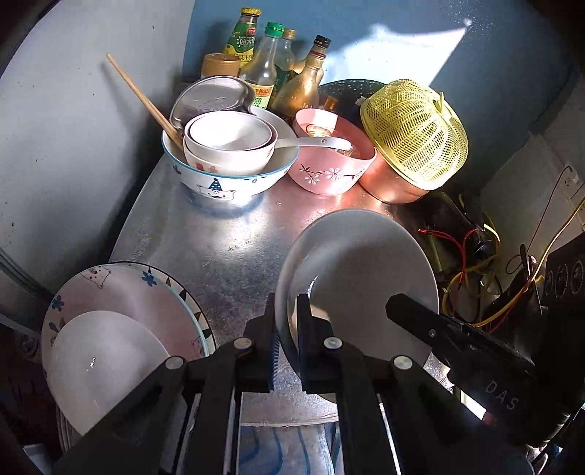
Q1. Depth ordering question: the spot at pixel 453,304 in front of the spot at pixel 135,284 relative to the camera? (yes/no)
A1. no

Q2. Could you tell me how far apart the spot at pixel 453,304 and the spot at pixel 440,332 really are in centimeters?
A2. 36.4 cm

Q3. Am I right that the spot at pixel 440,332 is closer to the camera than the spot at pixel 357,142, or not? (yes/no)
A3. yes

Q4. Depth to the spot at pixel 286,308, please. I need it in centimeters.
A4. 9.7 cm

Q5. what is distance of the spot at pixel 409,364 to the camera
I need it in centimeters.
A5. 6.3 cm

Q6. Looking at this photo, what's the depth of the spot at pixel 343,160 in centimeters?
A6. 31.2 cm

